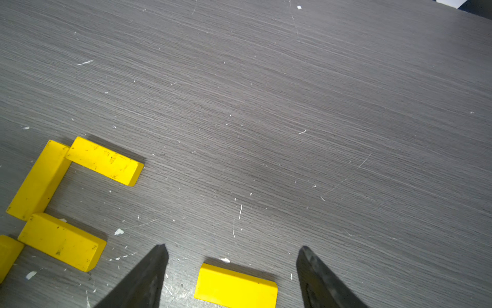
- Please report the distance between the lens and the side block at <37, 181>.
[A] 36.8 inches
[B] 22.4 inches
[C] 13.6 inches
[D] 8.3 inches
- [D] 8.3 inches
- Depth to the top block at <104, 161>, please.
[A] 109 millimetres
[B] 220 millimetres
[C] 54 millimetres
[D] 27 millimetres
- [B] 220 millimetres
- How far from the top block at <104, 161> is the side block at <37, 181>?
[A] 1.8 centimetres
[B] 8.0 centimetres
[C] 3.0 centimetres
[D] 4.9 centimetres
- [B] 8.0 centimetres
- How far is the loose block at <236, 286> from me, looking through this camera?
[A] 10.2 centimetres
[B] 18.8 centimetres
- [B] 18.8 centimetres
